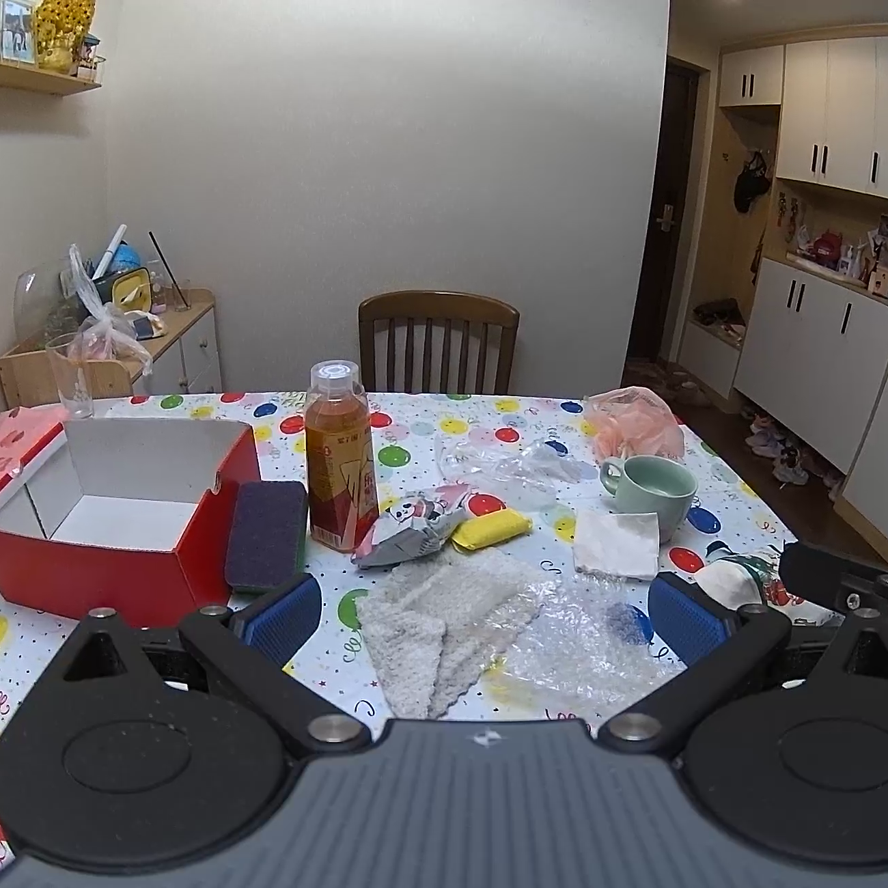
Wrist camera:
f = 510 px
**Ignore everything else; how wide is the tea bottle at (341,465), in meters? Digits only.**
0.061

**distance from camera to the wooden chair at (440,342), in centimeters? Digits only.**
143.8

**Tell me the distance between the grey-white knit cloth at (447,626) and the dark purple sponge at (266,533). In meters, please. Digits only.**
0.181

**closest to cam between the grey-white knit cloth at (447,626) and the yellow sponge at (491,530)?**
grey-white knit cloth

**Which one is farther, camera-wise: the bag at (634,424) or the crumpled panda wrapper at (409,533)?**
bag

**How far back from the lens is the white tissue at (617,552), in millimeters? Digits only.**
503

